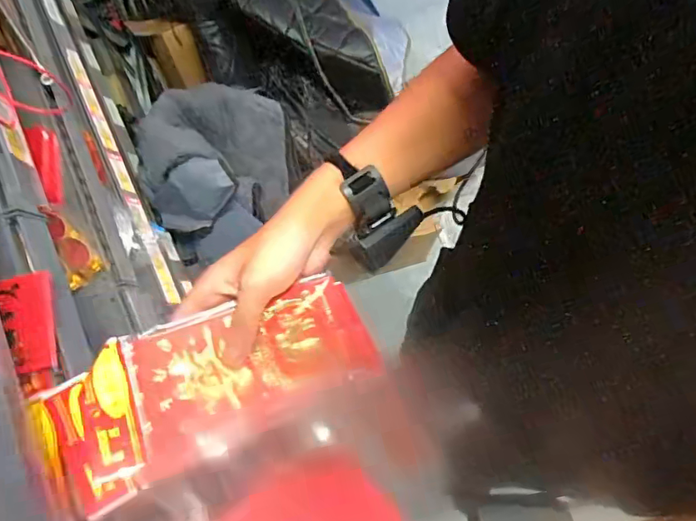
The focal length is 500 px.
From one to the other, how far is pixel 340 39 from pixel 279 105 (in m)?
0.22

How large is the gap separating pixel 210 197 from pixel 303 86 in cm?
41.8

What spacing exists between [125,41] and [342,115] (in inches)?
33.62

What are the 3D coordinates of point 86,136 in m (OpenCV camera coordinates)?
(-0.485, -0.231, 0.919)

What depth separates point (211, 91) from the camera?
1311 millimetres

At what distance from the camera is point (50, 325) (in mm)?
430

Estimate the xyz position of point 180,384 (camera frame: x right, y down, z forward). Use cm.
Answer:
(-12.3, 9.1, 36.3)

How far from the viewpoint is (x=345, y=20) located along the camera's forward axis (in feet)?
4.10

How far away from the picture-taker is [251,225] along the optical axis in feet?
3.95

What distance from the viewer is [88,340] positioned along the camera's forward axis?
2.030ft

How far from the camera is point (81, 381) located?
0.36 meters

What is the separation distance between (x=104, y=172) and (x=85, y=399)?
0.66 m

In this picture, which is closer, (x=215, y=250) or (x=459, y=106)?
(x=459, y=106)

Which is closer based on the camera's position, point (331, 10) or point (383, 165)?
point (383, 165)

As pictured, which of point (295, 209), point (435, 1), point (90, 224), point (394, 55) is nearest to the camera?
point (295, 209)

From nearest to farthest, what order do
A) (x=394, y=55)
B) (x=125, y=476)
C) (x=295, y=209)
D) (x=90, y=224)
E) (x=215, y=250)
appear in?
(x=125, y=476) → (x=295, y=209) → (x=90, y=224) → (x=215, y=250) → (x=394, y=55)

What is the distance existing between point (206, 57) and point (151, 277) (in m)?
0.74

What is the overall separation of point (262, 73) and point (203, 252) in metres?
0.50

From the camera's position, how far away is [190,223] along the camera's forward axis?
114.0cm

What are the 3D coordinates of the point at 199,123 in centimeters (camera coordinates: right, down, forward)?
(-37.5, -34.5, 125.2)

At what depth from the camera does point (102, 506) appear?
32.9 centimetres

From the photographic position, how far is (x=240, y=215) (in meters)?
1.19
